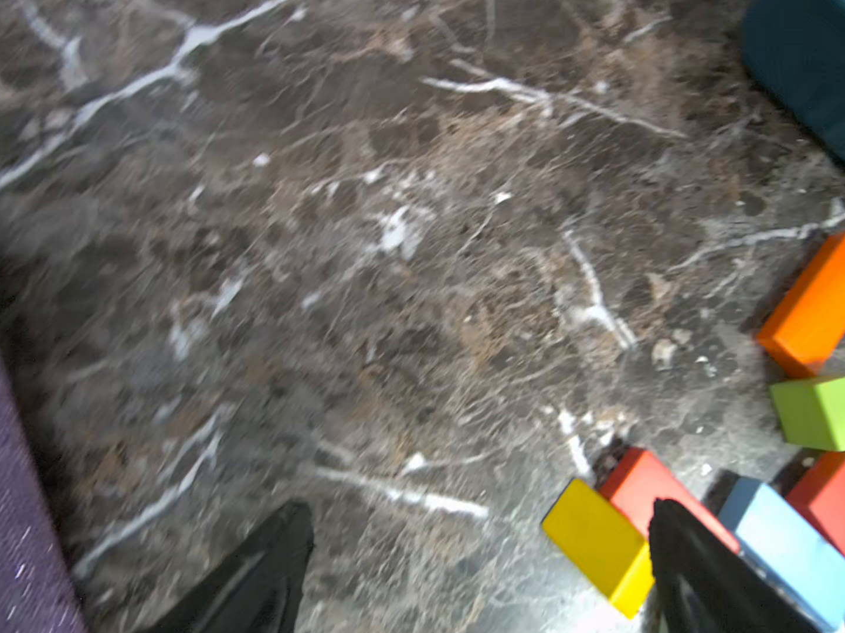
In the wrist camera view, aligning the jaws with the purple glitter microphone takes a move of 166 millimetres to the left and 61 millimetres down.
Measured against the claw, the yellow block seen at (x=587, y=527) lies right.
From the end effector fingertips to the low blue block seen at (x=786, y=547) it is 185 millimetres.
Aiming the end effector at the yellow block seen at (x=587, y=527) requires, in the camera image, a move down.
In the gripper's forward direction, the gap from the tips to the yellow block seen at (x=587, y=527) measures 54 millimetres.
